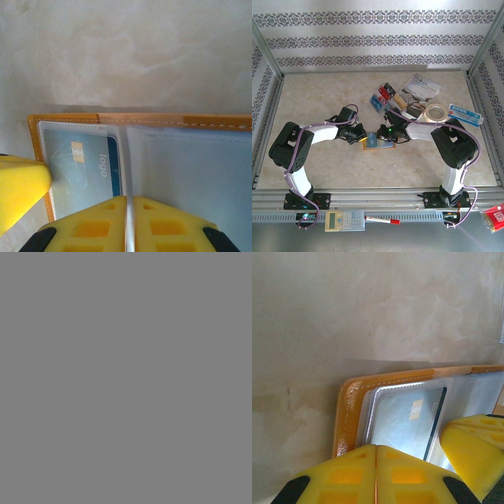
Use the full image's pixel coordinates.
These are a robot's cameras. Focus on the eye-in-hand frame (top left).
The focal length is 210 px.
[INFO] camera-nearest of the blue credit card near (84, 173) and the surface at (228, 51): the surface at (228, 51)
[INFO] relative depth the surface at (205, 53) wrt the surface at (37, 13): -48 millimeters
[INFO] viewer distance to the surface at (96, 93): 102 millimeters
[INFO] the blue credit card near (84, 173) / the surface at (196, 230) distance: 67 millimeters
